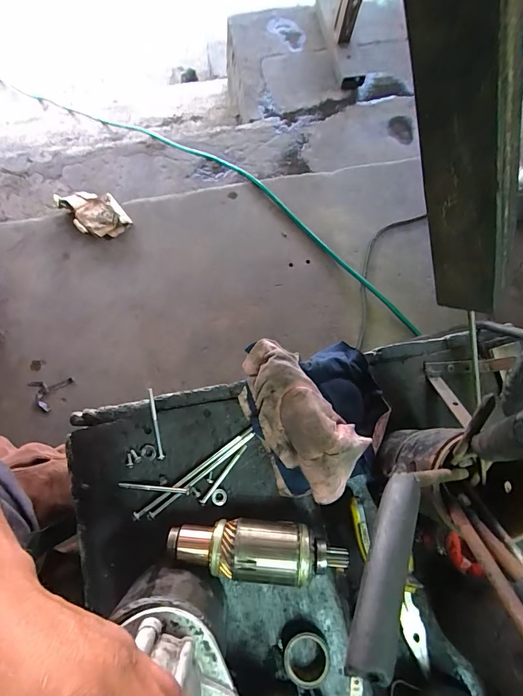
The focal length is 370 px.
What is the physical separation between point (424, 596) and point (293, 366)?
28.9 centimetres

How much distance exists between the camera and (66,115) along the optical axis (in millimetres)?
2282

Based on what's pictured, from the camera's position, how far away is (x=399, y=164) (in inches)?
60.31

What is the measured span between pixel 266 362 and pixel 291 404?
56mm

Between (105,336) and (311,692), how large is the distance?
118.8cm

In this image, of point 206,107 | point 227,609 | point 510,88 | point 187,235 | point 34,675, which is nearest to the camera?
point 510,88

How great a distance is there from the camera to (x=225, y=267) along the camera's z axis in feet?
4.551

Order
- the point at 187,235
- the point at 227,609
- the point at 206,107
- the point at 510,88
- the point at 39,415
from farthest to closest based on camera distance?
the point at 206,107 > the point at 187,235 > the point at 39,415 > the point at 227,609 > the point at 510,88

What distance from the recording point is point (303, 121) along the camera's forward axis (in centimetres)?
178.9

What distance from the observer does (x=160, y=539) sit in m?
0.409

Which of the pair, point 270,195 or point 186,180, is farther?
point 186,180

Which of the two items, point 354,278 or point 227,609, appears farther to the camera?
point 354,278

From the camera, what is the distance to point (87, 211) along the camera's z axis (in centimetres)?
137.6

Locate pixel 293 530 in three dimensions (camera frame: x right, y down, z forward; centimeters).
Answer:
(3.3, 18.9, 37.9)

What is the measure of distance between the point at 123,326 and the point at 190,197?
55.5 centimetres

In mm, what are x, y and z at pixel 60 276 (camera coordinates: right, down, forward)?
(-741, -265, 1358)

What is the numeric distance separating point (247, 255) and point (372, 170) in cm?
64.2

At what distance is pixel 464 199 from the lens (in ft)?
0.450

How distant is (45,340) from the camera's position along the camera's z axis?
130.5 centimetres

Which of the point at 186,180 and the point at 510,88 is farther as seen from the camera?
the point at 186,180

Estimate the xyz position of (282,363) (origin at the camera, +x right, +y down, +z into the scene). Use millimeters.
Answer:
(23, 17, 411)

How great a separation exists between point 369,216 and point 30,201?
151.2 cm

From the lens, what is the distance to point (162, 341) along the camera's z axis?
4.379ft
